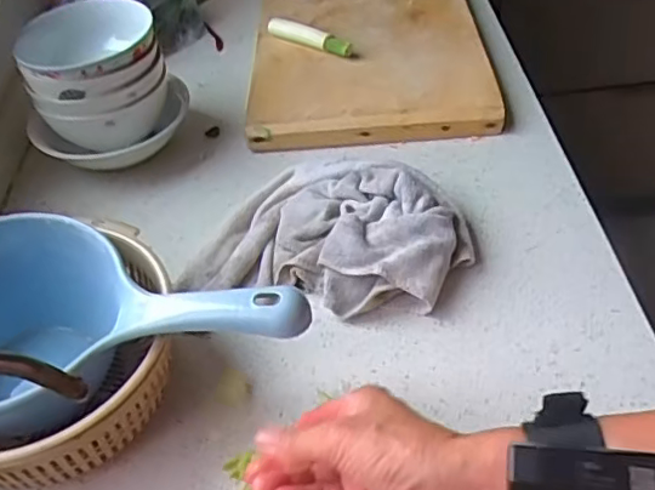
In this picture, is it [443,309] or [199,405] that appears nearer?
[199,405]

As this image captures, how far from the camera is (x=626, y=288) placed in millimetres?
567

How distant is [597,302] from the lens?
55.7 centimetres

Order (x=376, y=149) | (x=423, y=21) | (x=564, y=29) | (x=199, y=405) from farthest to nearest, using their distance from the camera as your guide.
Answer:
(x=564, y=29) > (x=423, y=21) > (x=376, y=149) > (x=199, y=405)

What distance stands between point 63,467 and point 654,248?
154.2cm

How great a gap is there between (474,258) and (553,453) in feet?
1.00

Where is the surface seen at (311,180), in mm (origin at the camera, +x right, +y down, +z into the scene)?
(-15, -61, 634)

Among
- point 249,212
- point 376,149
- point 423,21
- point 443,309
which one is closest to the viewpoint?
point 443,309

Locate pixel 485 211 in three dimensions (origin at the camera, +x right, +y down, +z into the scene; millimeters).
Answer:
(150, -32, 639)

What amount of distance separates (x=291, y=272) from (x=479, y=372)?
0.572 ft

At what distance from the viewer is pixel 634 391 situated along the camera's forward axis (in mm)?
495

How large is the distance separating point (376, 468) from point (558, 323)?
0.26 metres

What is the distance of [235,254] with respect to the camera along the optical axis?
595 millimetres

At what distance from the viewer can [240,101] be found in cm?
77.9

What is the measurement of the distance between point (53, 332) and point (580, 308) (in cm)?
43.0

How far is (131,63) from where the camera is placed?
0.63 meters

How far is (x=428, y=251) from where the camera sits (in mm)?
559

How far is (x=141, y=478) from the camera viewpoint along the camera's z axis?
47.7 cm

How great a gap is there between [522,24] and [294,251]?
0.92m

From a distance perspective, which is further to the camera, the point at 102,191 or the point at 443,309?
the point at 102,191

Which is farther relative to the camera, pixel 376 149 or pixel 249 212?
pixel 376 149

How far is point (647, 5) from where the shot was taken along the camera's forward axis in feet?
4.10

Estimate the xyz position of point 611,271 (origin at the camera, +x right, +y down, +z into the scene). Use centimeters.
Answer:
(24.5, 2.2, 58.2)
